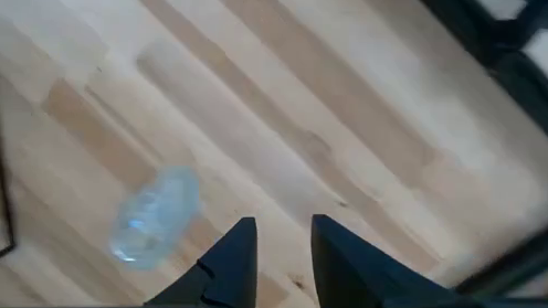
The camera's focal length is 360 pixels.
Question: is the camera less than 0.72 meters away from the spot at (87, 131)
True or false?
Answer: True.

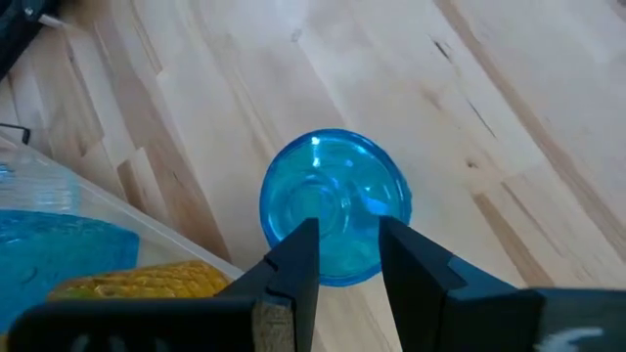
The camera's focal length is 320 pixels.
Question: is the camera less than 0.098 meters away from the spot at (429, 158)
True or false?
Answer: False.

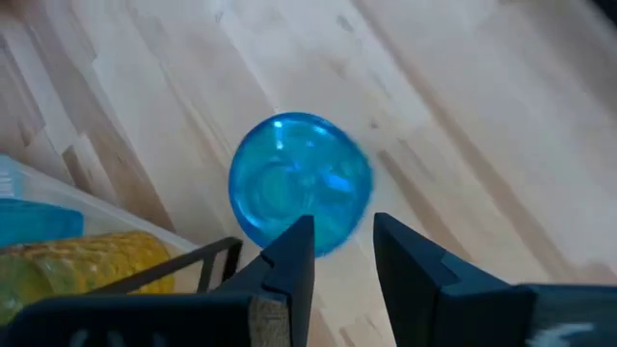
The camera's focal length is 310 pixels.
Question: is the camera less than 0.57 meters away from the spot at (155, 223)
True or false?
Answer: True.

